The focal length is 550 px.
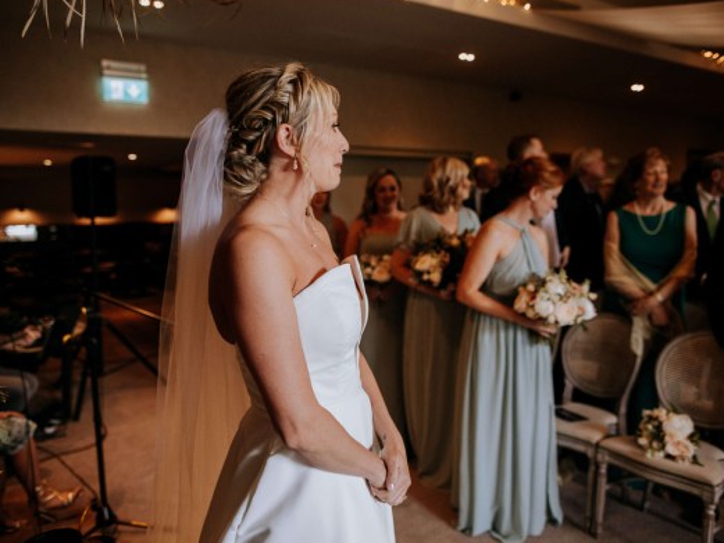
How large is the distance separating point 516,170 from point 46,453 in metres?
3.72

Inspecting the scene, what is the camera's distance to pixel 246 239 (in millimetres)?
1126

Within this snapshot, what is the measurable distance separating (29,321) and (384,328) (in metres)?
2.38

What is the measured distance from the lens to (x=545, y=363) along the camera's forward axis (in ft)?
9.46

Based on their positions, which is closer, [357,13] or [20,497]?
[20,497]

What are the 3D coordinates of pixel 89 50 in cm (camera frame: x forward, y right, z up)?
(538, -267, 217)

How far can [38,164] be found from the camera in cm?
1083

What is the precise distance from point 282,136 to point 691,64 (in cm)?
719

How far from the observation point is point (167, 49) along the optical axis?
227 inches

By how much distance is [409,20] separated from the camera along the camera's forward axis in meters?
5.07

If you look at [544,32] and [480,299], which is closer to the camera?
[480,299]

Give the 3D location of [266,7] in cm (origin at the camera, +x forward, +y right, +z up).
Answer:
(464, -81, 222)

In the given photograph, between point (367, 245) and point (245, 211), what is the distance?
3.05 meters

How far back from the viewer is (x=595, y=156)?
4391mm

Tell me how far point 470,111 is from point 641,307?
18.3ft

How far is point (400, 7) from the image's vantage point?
4.71 meters

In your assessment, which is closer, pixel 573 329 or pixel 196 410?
pixel 196 410

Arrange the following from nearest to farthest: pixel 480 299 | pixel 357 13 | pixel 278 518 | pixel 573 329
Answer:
pixel 278 518
pixel 480 299
pixel 573 329
pixel 357 13

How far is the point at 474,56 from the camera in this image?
6.43 meters

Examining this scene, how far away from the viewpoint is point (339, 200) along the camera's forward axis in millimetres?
7681

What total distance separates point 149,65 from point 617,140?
785 centimetres

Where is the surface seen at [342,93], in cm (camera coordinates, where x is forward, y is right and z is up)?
(696, -25, 224)

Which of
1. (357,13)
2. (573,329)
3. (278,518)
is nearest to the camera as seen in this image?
(278,518)
